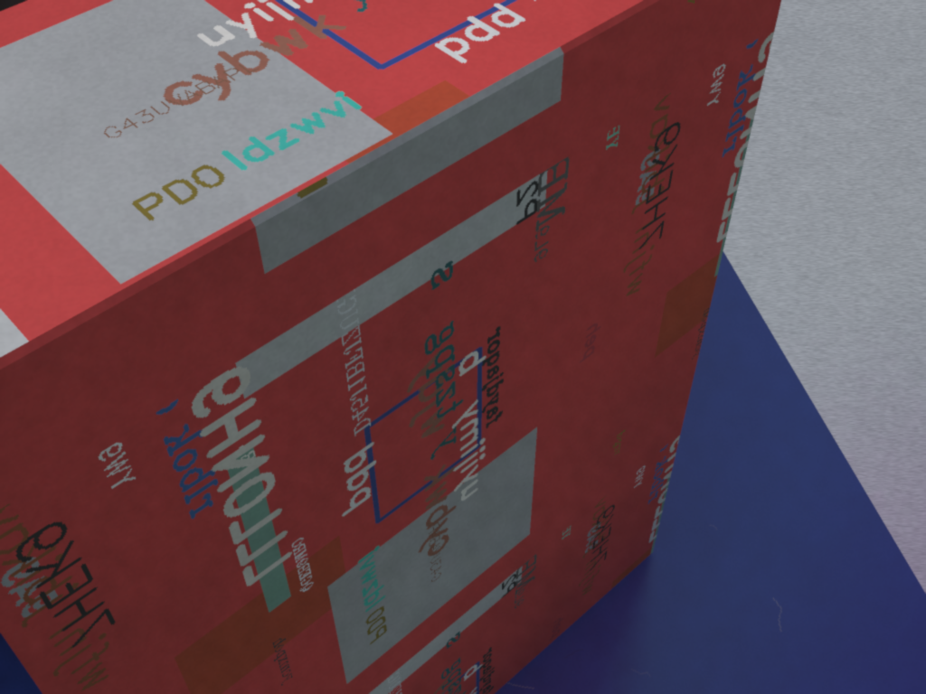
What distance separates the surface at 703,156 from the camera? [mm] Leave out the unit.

203

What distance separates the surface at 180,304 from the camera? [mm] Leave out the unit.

130

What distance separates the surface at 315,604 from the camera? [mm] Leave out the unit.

197

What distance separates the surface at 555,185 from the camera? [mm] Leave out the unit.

173

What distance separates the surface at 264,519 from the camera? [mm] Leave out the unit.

169

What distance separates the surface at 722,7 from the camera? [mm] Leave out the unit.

178

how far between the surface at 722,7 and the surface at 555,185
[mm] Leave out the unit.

40

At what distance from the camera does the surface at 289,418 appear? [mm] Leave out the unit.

159

